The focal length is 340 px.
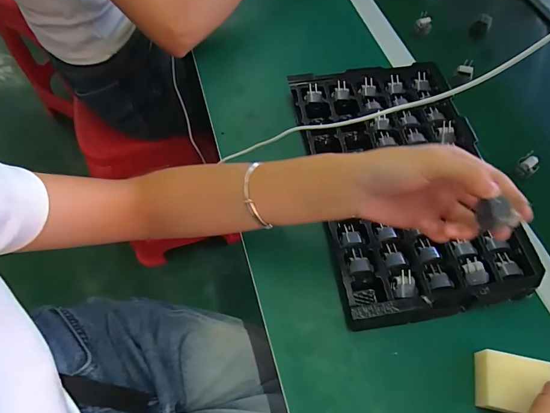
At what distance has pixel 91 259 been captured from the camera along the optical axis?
1.149 m

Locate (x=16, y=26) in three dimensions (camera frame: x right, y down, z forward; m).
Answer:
(-0.789, -0.543, 1.189)

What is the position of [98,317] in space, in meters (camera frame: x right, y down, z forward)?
(-0.224, 0.145, 0.446)

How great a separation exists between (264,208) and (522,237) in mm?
278

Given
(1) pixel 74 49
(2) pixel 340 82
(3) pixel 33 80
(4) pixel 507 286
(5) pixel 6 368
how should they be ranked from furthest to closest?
(3) pixel 33 80
(1) pixel 74 49
(2) pixel 340 82
(4) pixel 507 286
(5) pixel 6 368

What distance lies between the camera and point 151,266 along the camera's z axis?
1180 millimetres

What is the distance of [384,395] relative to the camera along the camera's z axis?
0.308 meters

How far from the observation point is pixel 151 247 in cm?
115.8

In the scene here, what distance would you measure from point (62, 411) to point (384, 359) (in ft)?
0.921

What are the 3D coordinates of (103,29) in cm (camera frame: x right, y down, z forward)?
(-28.5, -29.3, 63.7)

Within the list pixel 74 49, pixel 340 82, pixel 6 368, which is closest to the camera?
pixel 6 368

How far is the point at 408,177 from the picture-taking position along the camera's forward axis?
0.875 feet

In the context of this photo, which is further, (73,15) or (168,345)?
(73,15)

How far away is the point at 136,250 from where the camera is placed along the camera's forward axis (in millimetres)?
1160

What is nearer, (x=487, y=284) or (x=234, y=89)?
(x=487, y=284)

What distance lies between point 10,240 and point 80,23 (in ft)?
1.641

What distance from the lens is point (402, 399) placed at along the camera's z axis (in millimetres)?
305

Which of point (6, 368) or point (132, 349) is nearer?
point (6, 368)

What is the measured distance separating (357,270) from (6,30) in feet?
4.764

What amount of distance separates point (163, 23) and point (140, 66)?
23.2cm

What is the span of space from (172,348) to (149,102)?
496mm

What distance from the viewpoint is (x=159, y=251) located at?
45.90 inches

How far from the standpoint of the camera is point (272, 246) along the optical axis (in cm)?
40.6
